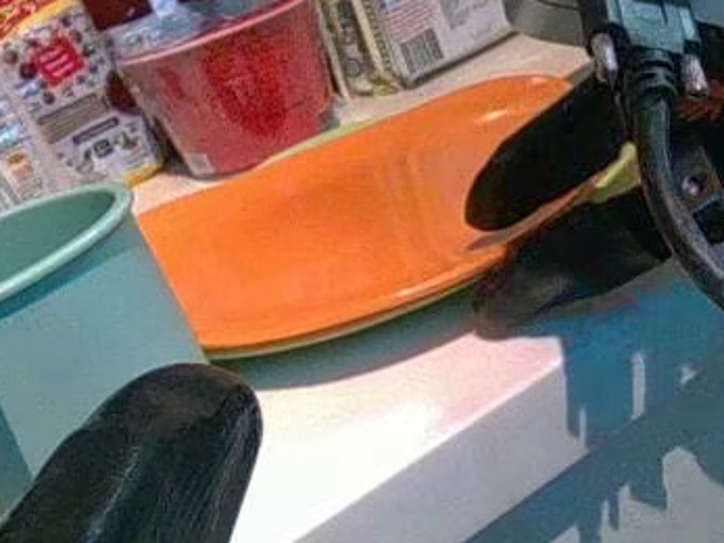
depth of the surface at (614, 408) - 0.251 m
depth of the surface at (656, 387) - 0.257 m
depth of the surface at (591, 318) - 0.251 m
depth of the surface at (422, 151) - 0.419 m
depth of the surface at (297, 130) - 0.533 m
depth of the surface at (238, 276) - 0.353 m
